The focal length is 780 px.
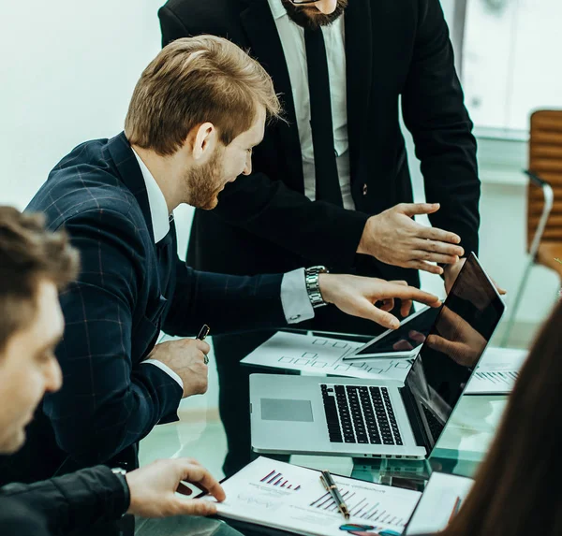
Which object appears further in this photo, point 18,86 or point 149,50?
point 149,50

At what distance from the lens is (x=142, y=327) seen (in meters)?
1.35

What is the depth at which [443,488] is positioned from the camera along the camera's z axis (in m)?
1.09

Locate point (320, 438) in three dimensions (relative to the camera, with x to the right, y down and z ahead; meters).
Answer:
(0.06, 0.28, 1.28)

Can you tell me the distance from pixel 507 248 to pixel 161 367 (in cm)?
251

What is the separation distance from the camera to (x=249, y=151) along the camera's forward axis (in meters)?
1.58

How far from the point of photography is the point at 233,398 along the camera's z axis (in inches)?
58.0

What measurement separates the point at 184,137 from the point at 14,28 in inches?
41.8

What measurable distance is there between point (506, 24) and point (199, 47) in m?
2.29

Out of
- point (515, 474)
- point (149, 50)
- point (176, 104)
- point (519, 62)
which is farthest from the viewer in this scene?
point (519, 62)

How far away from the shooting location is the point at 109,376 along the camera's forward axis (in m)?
1.14

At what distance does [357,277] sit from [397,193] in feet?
1.58

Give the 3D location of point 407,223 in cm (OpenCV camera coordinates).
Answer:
(28, -10, 174)

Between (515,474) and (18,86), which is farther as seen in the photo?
(18,86)

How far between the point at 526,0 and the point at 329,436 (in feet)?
8.74

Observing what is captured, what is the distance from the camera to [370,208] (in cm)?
204

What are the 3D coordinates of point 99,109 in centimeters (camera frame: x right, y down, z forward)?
(-59, -51, 255)

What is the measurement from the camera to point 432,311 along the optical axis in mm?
1783

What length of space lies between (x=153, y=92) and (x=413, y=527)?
874 millimetres

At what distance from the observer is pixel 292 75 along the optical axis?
6.26 feet

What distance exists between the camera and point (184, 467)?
106 cm

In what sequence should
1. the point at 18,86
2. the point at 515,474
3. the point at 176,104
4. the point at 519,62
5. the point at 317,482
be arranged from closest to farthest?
1. the point at 515,474
2. the point at 317,482
3. the point at 176,104
4. the point at 18,86
5. the point at 519,62

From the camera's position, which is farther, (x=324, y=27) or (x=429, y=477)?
(x=324, y=27)
